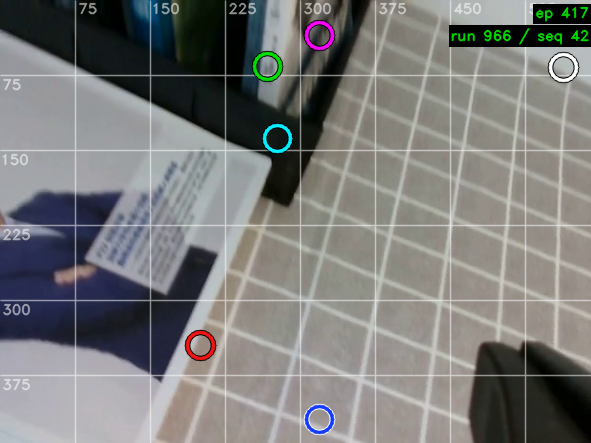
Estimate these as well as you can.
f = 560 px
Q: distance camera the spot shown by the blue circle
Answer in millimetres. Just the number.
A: 374
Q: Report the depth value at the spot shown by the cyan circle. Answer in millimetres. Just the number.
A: 375
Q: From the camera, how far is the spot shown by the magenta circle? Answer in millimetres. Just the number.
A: 451
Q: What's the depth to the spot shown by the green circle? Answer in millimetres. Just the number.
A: 349
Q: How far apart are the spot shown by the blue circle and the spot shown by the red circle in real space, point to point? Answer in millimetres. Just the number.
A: 93
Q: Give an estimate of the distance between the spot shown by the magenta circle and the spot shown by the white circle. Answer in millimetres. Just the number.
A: 298
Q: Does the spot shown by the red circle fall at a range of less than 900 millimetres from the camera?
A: Yes.
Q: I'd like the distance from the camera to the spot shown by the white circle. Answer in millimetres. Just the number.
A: 591
